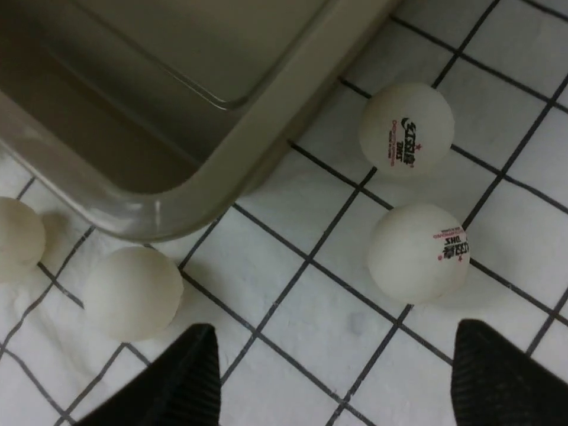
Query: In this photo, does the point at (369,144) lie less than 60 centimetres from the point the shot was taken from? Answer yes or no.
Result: yes
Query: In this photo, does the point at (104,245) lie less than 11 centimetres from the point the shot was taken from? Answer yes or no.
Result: no
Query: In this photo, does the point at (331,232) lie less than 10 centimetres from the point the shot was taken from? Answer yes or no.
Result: no
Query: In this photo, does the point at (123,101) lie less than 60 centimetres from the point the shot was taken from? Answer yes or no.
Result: yes
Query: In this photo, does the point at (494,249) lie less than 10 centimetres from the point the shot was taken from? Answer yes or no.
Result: no
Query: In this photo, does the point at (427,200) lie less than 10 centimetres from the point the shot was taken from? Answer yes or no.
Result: no
